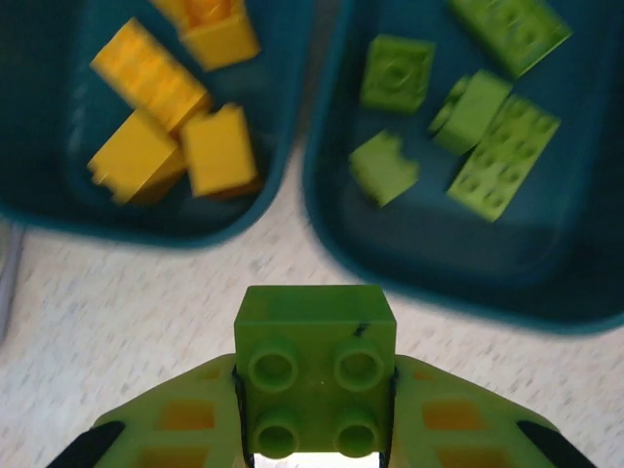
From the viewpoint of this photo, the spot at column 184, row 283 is 23.8 centimeters away.
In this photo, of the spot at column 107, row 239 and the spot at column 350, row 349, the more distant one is the spot at column 107, row 239.
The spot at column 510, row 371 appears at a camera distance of 22.3 centimeters.
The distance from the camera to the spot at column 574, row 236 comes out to 21.5 centimeters.
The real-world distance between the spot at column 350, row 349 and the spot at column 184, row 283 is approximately 18.9 centimeters.
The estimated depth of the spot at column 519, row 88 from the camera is 22.1 centimeters.
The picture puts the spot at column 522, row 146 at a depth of 20.8 centimeters.
